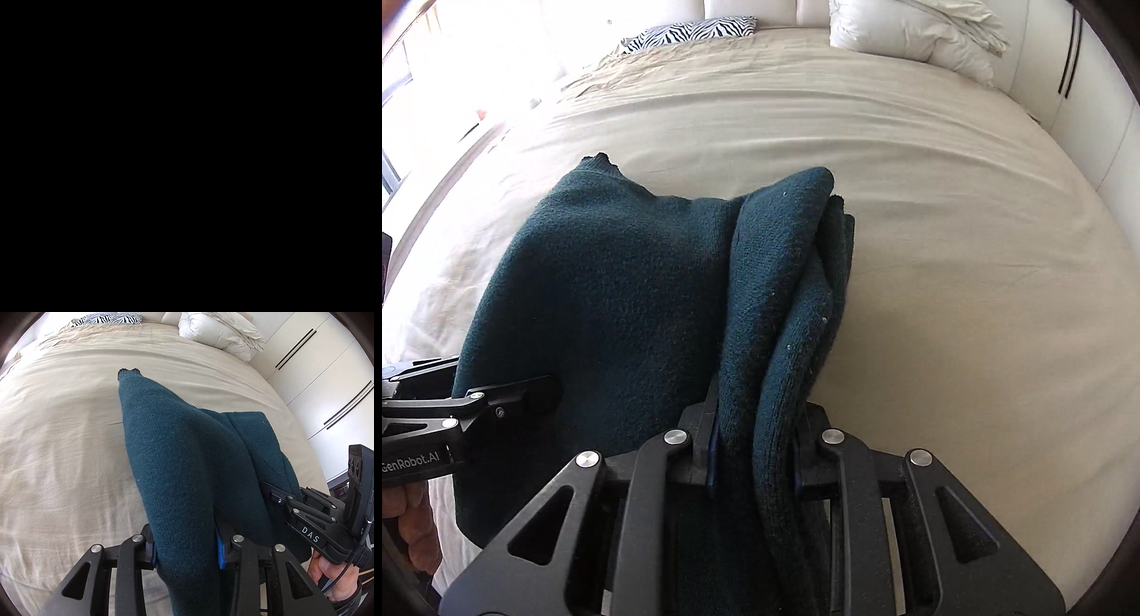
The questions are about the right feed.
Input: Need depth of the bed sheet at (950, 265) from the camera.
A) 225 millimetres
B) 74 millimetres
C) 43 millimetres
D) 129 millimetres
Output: A) 225 millimetres
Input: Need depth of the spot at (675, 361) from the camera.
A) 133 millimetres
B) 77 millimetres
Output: A) 133 millimetres
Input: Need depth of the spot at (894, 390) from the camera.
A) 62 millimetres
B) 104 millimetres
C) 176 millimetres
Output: C) 176 millimetres
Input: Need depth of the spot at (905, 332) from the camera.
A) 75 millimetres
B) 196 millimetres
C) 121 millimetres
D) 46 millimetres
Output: B) 196 millimetres
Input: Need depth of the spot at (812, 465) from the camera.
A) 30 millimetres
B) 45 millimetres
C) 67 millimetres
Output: C) 67 millimetres
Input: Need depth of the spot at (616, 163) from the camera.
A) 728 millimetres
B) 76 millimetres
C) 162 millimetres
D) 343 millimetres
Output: D) 343 millimetres
